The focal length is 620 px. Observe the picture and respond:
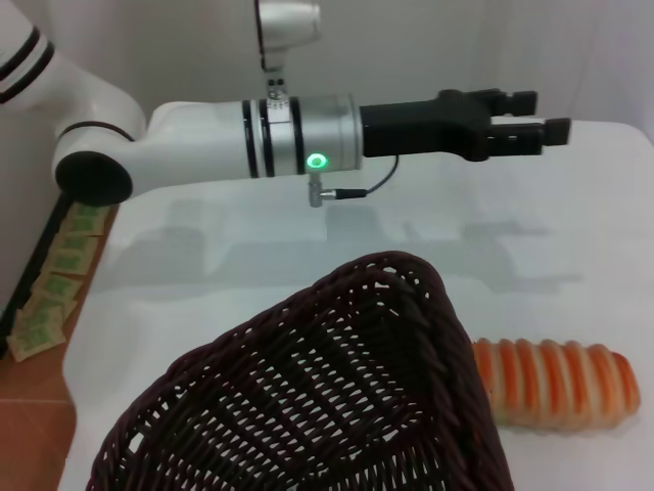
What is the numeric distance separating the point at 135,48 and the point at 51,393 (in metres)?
0.729

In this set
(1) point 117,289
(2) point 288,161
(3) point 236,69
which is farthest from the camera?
(3) point 236,69

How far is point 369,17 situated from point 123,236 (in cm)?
43.4

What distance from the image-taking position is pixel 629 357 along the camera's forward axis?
20.01 inches

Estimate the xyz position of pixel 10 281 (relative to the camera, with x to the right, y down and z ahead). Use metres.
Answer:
(-0.681, 0.073, 1.317)

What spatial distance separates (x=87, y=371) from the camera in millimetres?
485

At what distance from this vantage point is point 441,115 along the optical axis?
42.3 centimetres

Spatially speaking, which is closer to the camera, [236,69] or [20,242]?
[236,69]

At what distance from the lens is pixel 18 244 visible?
1320 millimetres

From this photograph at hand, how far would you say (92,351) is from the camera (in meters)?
0.499

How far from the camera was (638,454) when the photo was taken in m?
0.444

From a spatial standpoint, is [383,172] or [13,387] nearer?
[383,172]

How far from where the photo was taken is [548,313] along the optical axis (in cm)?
54.0

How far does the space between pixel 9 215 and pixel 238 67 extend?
646 mm

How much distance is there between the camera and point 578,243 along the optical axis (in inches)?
23.87

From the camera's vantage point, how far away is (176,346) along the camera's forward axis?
508mm

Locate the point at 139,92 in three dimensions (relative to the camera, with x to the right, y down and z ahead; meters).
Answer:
(-0.310, -0.246, 0.992)

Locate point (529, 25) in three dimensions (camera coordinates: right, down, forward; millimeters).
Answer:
(246, -279, 784)

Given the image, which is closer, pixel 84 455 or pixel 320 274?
pixel 84 455

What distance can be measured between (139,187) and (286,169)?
0.336 ft

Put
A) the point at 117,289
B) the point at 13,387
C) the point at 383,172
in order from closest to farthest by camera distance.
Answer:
the point at 117,289 < the point at 383,172 < the point at 13,387

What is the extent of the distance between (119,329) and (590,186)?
19.74 inches

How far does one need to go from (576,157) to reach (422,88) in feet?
0.812
